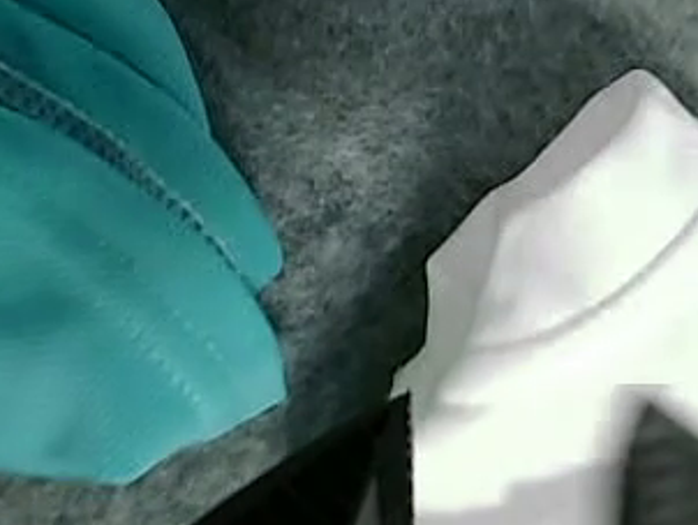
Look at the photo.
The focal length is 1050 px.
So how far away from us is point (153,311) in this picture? ~14.5 centimetres
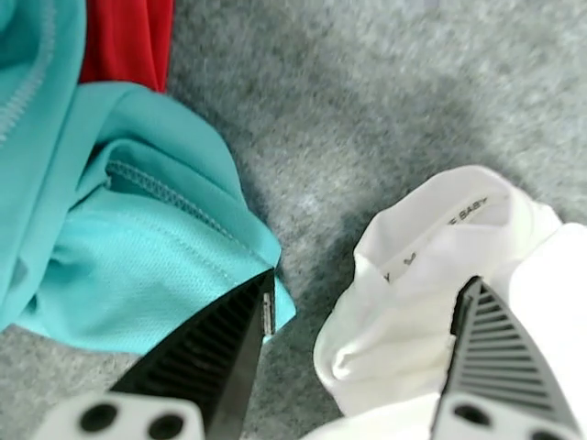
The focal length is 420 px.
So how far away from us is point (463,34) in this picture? ~14.8 centimetres
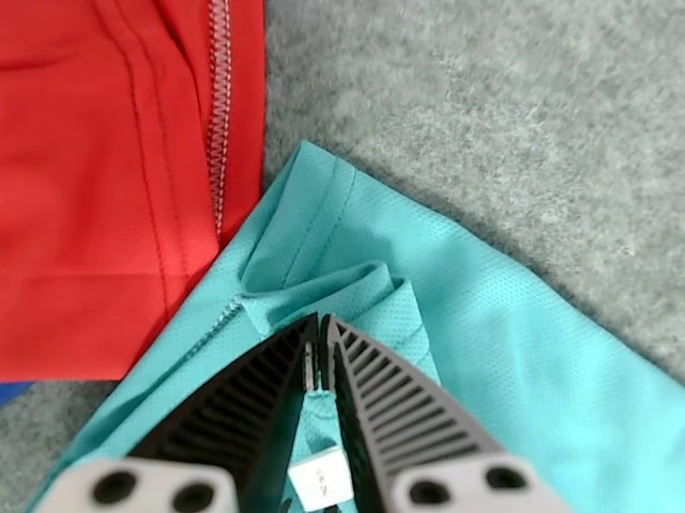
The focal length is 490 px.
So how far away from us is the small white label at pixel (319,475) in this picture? ~15.2 centimetres
